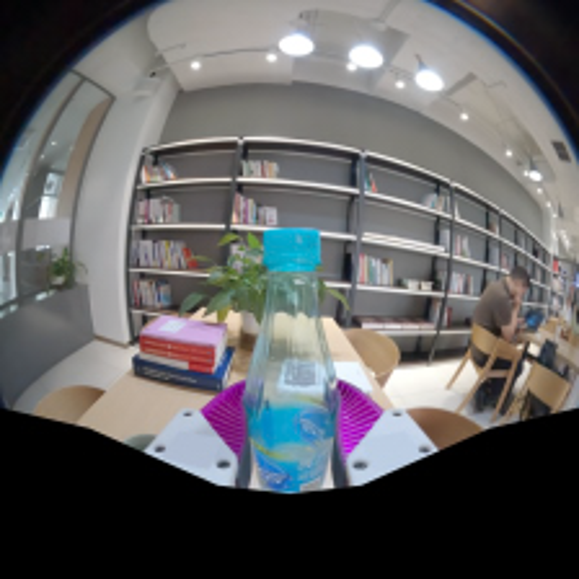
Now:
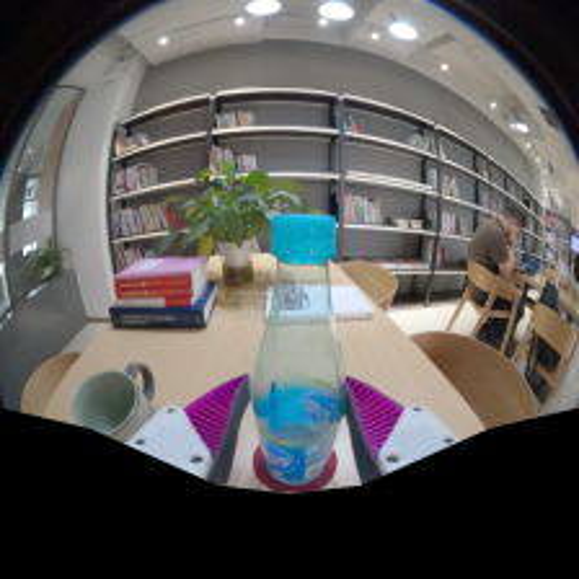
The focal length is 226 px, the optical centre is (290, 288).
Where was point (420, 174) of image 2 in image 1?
[433, 234]
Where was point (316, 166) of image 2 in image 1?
[334, 225]
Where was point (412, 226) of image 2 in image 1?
[421, 287]
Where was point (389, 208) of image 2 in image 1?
[400, 269]
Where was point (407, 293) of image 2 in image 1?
[411, 352]
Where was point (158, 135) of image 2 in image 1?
[185, 172]
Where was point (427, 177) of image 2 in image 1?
[440, 236]
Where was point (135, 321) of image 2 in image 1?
[158, 376]
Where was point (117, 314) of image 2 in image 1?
[140, 365]
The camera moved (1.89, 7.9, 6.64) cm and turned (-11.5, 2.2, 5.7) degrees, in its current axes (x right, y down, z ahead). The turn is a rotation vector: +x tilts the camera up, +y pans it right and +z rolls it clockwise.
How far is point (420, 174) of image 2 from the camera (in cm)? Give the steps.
Same point in image 1: (433, 234)
Lens distortion: too large to triangulate
Estimated depth ~ 194.6 cm
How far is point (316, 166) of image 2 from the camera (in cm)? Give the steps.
Same point in image 1: (334, 225)
Lens distortion: too large to triangulate
Estimated depth ~ 187.1 cm
